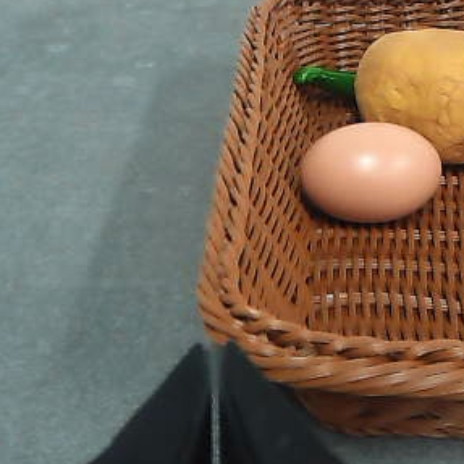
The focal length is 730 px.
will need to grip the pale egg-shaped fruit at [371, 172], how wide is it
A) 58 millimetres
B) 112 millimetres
A) 58 millimetres
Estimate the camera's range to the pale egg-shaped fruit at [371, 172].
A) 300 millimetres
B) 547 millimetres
A) 300 millimetres
